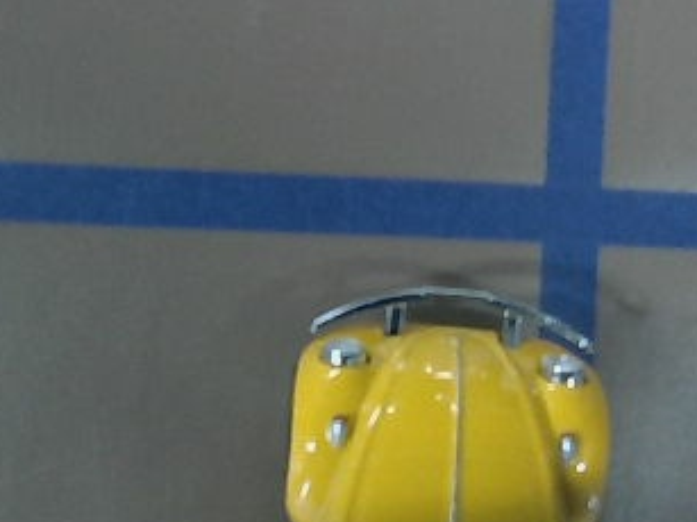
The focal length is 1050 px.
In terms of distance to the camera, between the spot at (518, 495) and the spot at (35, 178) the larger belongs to the spot at (35, 178).
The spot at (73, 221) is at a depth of 175 mm.
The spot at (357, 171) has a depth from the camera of 178 mm.
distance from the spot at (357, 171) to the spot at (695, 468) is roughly 77 mm
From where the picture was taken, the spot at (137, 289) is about 175 mm away.
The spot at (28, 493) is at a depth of 174 mm.
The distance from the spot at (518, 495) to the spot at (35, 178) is 94 mm.
